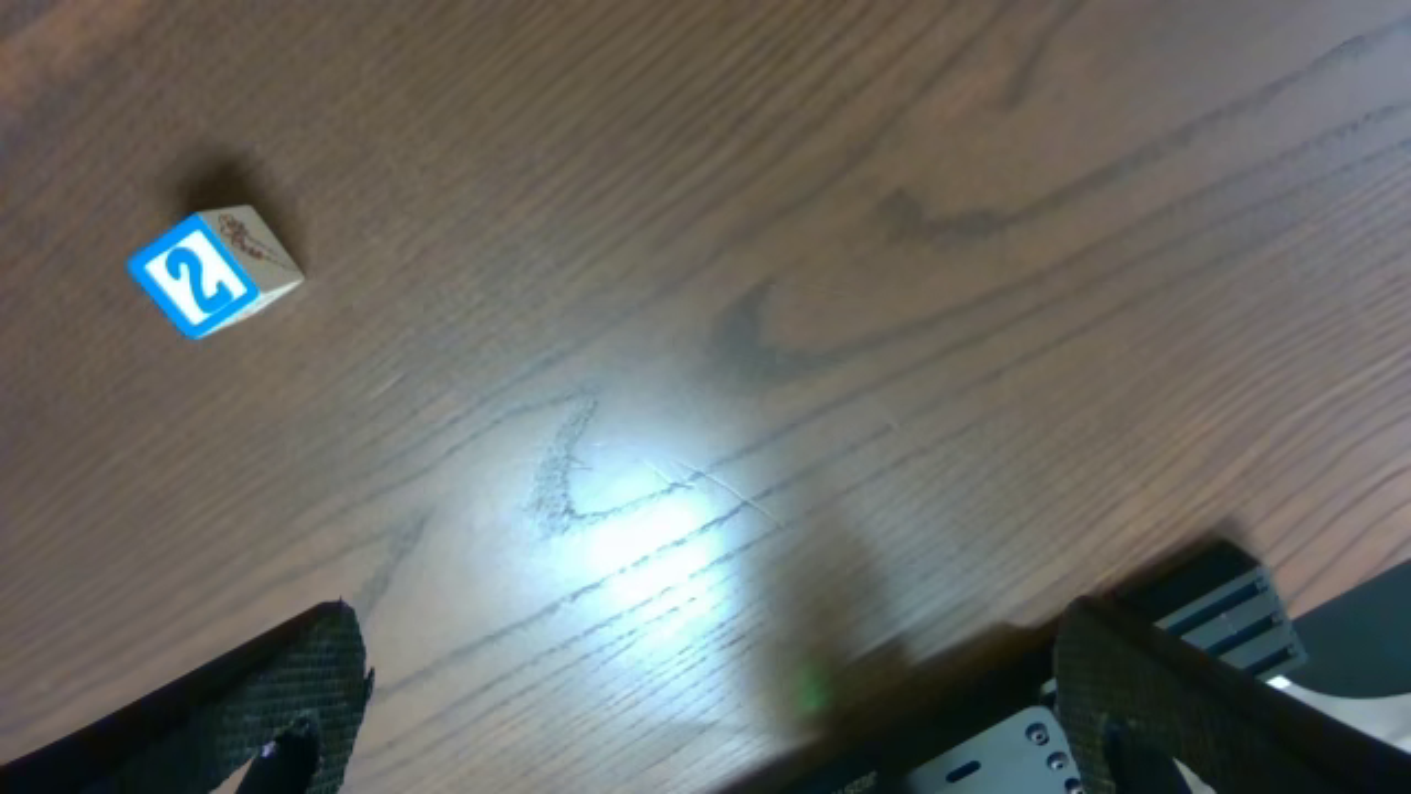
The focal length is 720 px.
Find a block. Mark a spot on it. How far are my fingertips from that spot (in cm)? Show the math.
Where the fingertips would meet: pixel (697, 656), depth ~ 9.5 cm
Block: pixel (217, 267), depth ~ 21.7 cm
Ahead = object depth - fingertip depth = 21.7 - 9.5 = 12.2 cm
Right of the fingertips ~ -14.7 cm
Down from the fingertips ~ -7.3 cm
Straight-line distance = sqrt(ahead**2 + right**2 + down**2) = sqrt(12.2**2 + (-14.7)**2 + (-7.3)**2) = 20.5 cm
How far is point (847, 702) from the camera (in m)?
0.32
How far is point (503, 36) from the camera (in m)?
0.23
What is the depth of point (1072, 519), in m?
0.30
